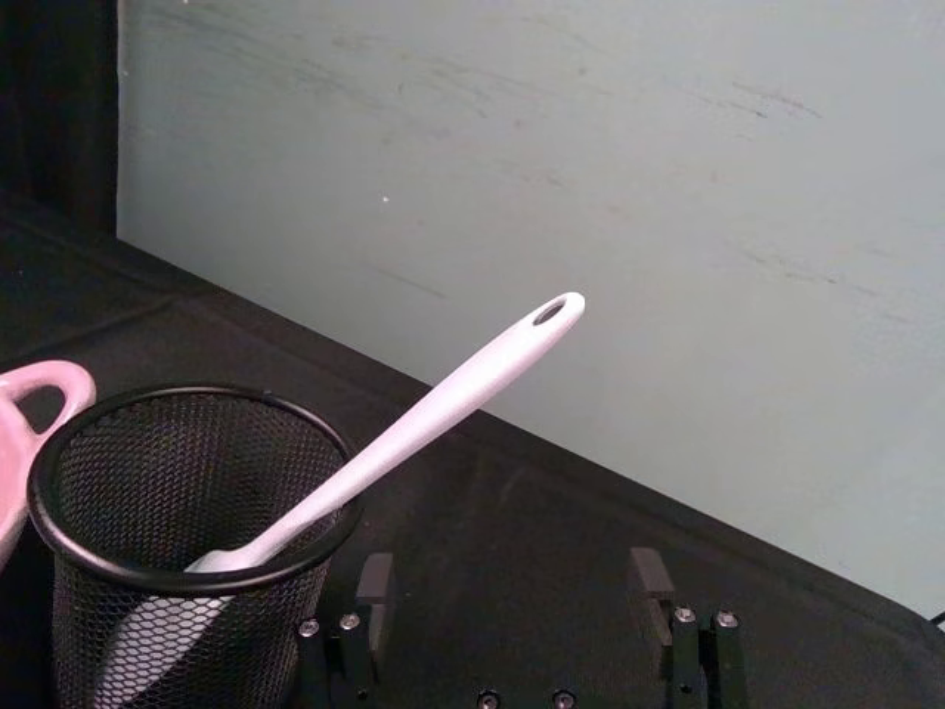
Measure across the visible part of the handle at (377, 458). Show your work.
Real size ≈ 12.9 cm
Edges: (252, 558), (583, 297)
Size in pixels = √((583 - 252)² + (558 - 297)²) = 422 px
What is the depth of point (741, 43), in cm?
56.3
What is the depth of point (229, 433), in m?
0.210
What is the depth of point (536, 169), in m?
0.666
